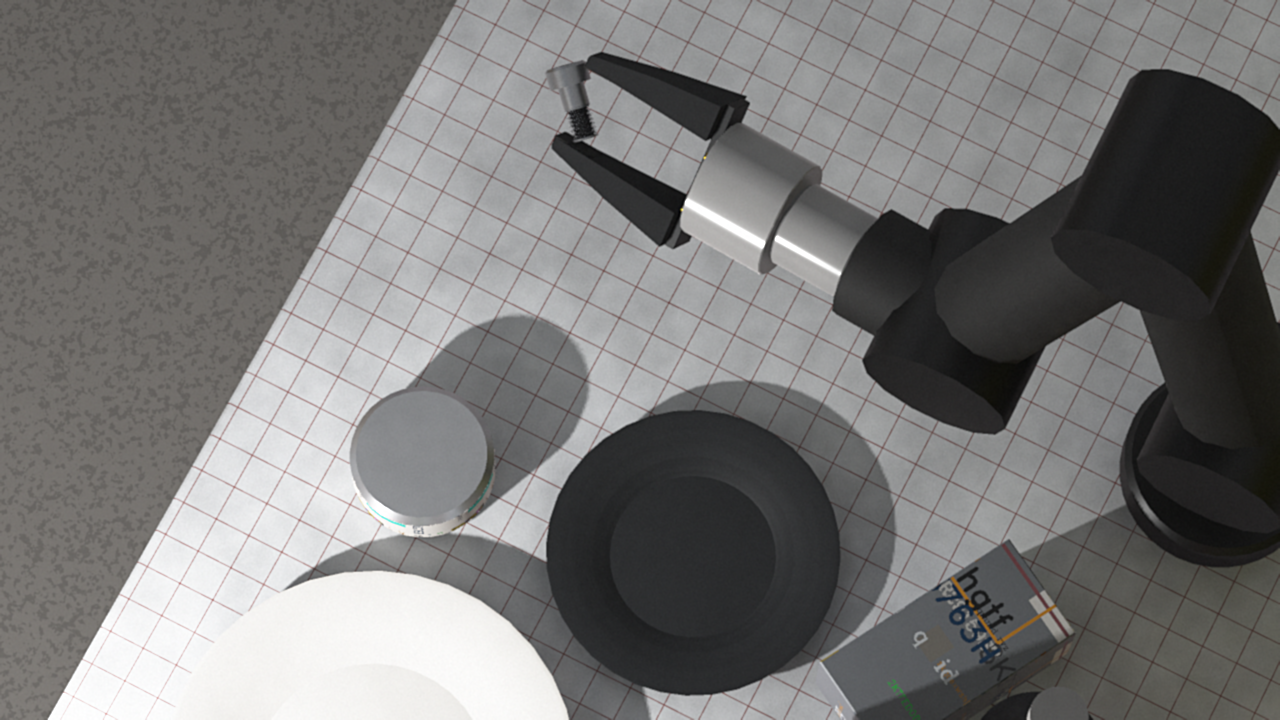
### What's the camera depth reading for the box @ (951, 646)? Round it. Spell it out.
Two hundred forty-three centimetres

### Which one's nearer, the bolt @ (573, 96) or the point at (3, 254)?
The bolt @ (573, 96)

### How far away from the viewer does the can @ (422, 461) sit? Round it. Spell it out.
Two hundred forty-eight centimetres

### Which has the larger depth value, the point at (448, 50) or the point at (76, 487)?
The point at (76, 487)

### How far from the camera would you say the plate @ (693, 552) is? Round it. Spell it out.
Two hundred fifty centimetres

